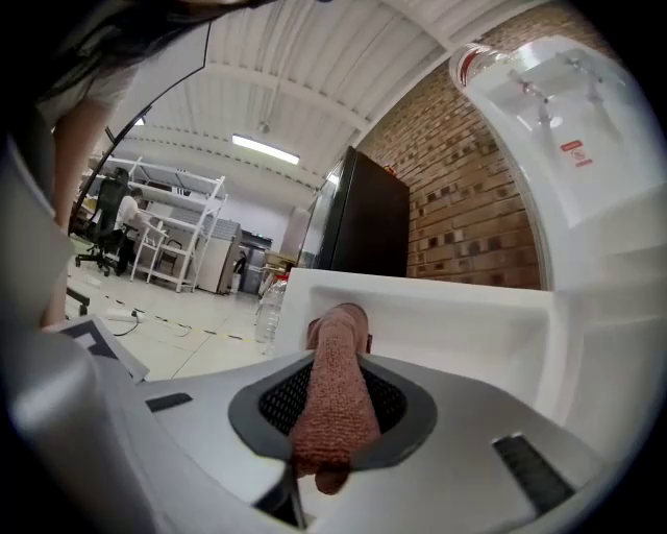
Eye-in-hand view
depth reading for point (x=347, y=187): 577 mm
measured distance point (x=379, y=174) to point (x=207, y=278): 3873 mm
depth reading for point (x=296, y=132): 2198 mm
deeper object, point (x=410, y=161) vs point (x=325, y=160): point (x=325, y=160)
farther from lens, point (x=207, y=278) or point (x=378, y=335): point (x=207, y=278)
